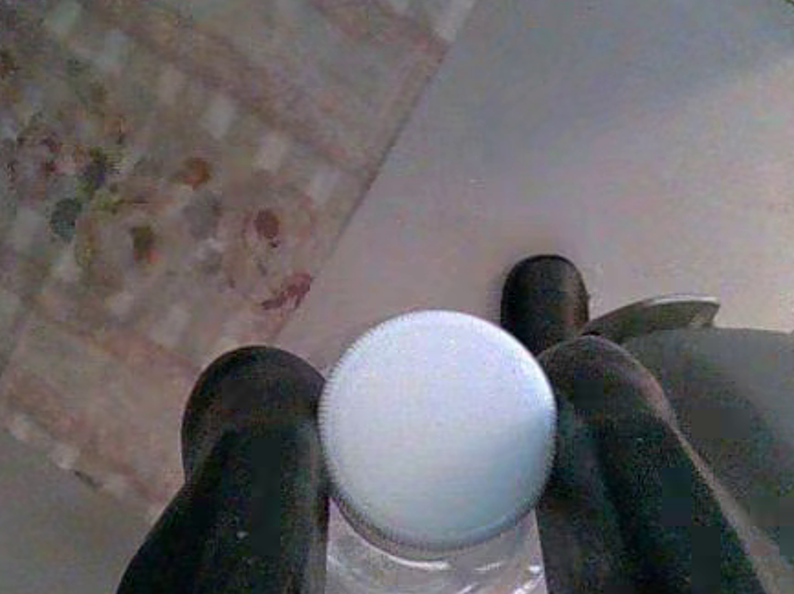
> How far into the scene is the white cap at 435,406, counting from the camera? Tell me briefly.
The distance between the lens and the white cap at 435,406 is 8.5 cm.
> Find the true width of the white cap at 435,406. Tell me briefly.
A grasp on the white cap at 435,406 requires a jaw opening of about 2.7 cm.
